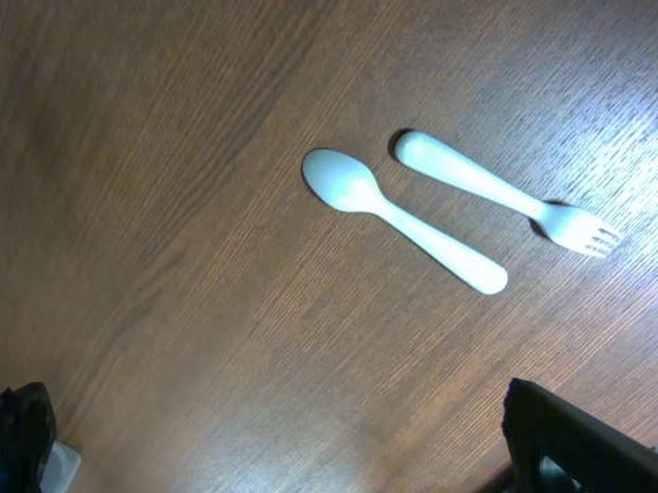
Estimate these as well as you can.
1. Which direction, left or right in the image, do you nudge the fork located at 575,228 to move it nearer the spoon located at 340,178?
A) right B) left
B
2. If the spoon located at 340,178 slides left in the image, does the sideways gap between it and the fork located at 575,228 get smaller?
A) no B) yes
A
